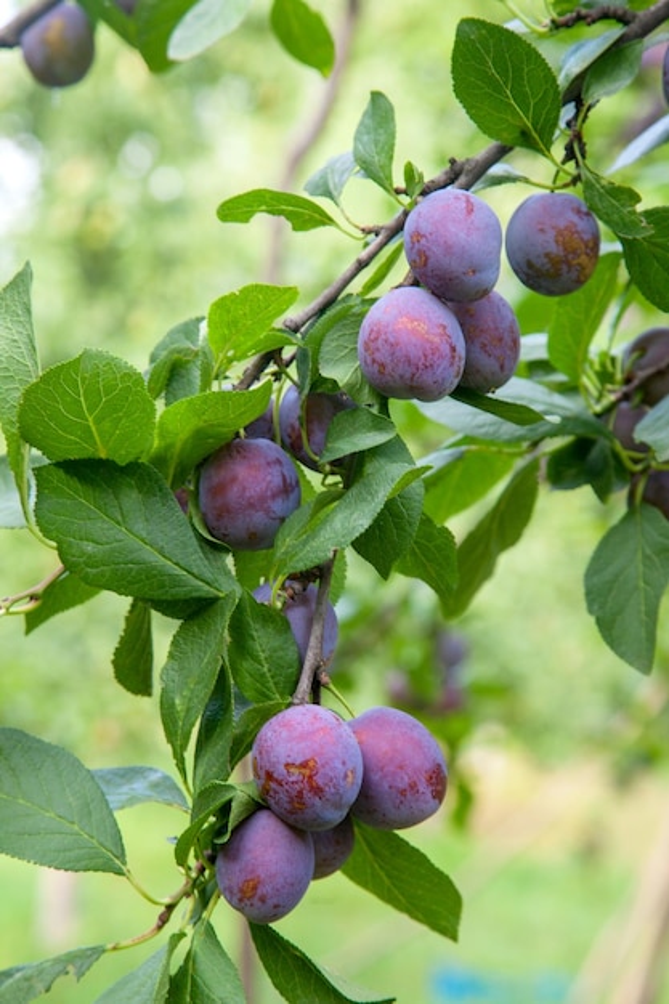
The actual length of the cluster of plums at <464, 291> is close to 3.8 inches.
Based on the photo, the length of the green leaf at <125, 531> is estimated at 2.9 inches.
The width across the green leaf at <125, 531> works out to 1.7 inches.
